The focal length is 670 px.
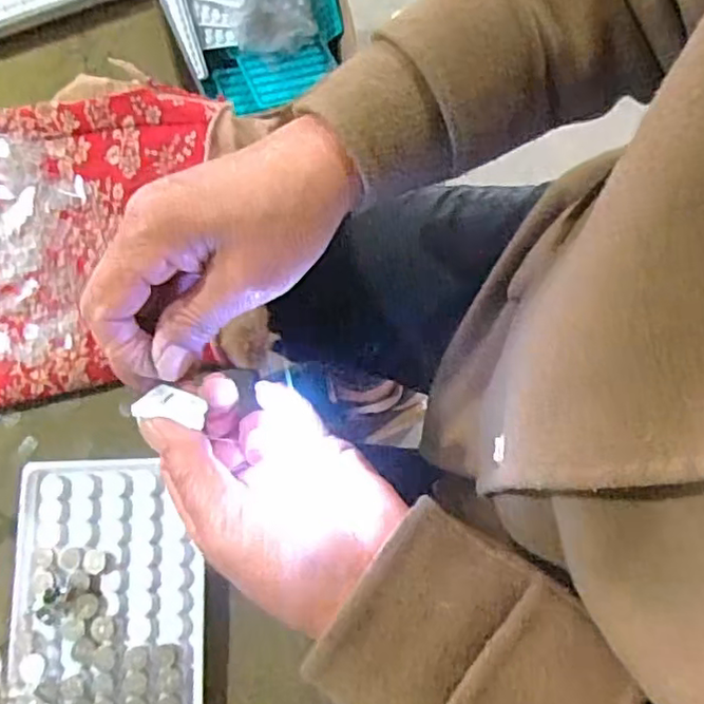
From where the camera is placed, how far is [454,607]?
0.815 feet

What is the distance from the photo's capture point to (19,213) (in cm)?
37.4

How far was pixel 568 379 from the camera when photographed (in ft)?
0.74

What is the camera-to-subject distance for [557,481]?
8.92 inches

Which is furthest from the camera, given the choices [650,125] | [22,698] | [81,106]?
[81,106]

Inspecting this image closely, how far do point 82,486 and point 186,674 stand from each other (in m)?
0.11

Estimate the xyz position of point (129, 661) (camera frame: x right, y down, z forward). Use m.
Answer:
(-0.107, 0.148, 0.339)

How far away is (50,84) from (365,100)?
0.789 ft

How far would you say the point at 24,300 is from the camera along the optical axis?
36.8 centimetres

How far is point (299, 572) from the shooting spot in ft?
0.83

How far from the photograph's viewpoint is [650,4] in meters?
0.28

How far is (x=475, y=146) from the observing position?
0.29 m

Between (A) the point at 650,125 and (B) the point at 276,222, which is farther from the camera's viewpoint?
(B) the point at 276,222

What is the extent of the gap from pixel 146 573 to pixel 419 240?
0.898 feet

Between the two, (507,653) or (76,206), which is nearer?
(507,653)

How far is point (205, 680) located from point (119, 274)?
209 mm

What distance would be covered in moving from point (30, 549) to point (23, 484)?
0.105 ft

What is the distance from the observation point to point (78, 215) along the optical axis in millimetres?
374

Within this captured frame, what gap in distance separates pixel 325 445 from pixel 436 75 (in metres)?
0.17

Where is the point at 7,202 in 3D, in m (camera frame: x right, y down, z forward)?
(-0.189, -0.084, 0.374)

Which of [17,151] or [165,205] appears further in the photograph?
[17,151]

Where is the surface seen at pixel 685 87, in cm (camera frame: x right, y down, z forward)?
(9.8, -7.8, 18.8)

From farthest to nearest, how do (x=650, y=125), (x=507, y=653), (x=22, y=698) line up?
(x=22, y=698) → (x=507, y=653) → (x=650, y=125)
